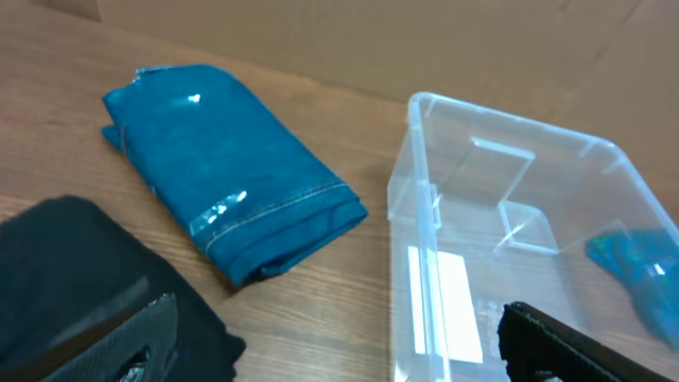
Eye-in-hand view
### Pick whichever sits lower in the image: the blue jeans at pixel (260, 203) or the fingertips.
The fingertips are lower in the image.

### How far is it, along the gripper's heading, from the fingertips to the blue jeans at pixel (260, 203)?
Close to 247 millimeters.

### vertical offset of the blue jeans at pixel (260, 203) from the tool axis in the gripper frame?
Shift 97 millimeters down.

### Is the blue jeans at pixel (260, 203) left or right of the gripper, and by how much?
Around 84 millimeters to the left.

